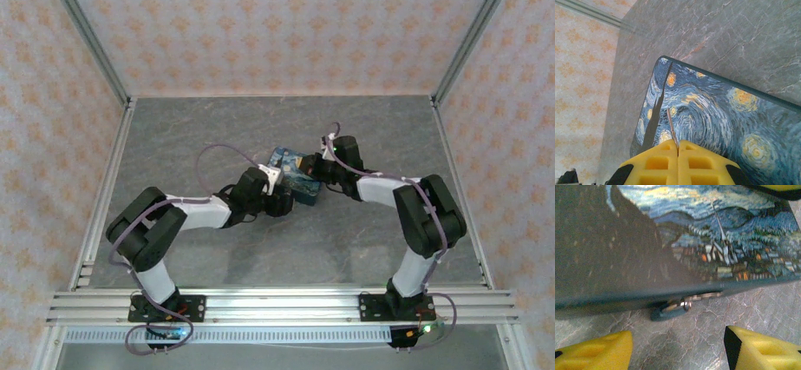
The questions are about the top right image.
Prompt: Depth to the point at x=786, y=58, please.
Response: The camera is 130 mm from the point at x=786, y=58.

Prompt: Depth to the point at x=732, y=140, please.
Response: The camera is 84 mm from the point at x=732, y=140.

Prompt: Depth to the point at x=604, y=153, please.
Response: The camera is 554 mm from the point at x=604, y=153.

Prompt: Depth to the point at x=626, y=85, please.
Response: The camera is 460 mm from the point at x=626, y=85.

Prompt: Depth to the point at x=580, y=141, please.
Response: The camera is 622 mm from the point at x=580, y=141.

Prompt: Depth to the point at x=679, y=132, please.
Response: The camera is 116 mm from the point at x=679, y=132.

